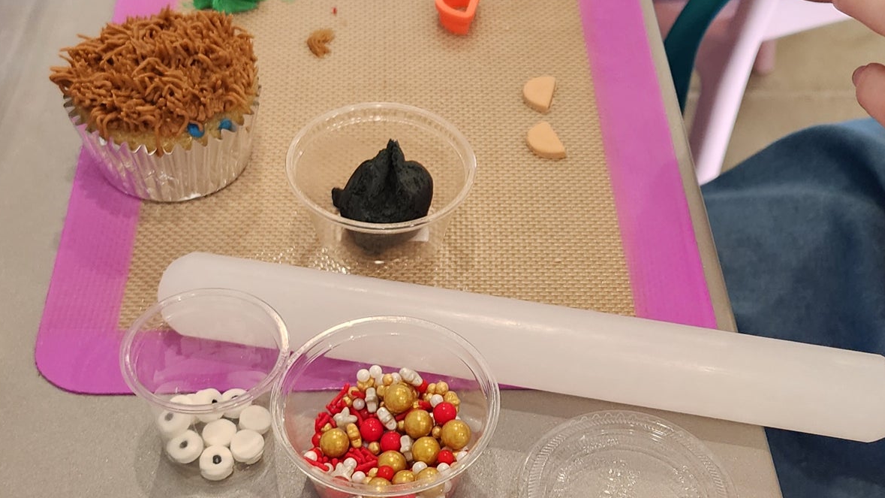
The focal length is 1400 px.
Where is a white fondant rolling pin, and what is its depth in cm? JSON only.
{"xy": [596, 352], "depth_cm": 40.0}
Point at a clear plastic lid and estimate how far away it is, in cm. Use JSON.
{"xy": [613, 487], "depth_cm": 39.1}
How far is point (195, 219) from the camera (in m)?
0.453
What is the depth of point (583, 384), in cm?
40.2
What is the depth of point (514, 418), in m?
0.404
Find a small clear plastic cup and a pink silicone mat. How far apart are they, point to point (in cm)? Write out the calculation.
Small clear plastic cup: at (389, 357), depth: about 41.0 cm
Pink silicone mat: at (609, 57), depth: about 50.9 cm
Offset across the image: about 12.6 cm
Depth offset = 50.9 - 41.0 = 9.9 cm
Distance = sqrt(offset across the image^2 + depth offset^2) = sqrt(12.6^2 + 9.9^2) = 16.0 cm
